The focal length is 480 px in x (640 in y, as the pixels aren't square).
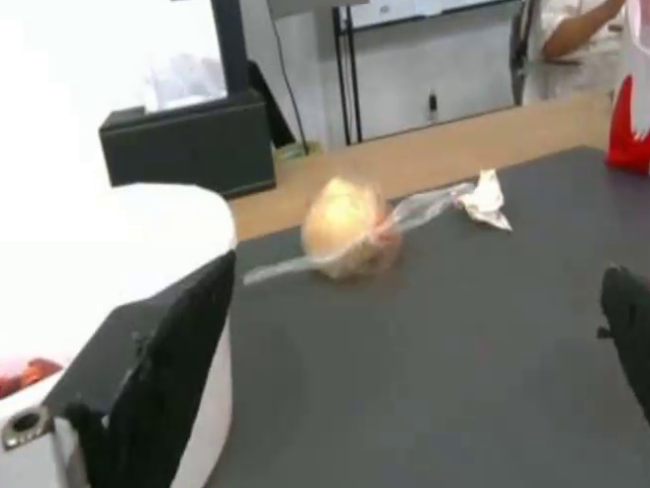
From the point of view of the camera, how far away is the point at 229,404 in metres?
0.286

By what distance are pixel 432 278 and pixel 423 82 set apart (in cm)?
303.0

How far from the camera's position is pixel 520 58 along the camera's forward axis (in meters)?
2.215

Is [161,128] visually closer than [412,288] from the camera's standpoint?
No

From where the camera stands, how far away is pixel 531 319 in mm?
333

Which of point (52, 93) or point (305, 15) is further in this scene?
point (305, 15)

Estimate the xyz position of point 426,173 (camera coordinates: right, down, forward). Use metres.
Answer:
(0.136, -0.070, 0.632)

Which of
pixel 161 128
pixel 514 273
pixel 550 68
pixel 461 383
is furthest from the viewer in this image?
pixel 550 68

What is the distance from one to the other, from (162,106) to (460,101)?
3.003 metres

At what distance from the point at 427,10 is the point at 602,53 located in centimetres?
138.9

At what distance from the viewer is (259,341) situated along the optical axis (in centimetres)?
37.2

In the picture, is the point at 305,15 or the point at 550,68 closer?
the point at 550,68

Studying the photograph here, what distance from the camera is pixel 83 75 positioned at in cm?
72.2

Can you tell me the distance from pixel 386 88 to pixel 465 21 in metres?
0.659

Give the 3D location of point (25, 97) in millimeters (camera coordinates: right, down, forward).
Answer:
(-405, -148, 710)

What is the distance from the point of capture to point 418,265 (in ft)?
1.398

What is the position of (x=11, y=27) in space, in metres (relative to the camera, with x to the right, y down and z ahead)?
(-0.408, -0.212, 0.690)

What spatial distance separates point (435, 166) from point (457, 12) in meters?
2.799

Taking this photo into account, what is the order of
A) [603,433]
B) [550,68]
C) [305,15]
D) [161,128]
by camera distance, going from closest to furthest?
[603,433]
[161,128]
[550,68]
[305,15]

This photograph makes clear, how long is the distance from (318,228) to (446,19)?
121.86 inches

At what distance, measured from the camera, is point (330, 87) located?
297.3 cm

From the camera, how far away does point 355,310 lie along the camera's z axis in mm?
385

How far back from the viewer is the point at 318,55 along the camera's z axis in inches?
114.51
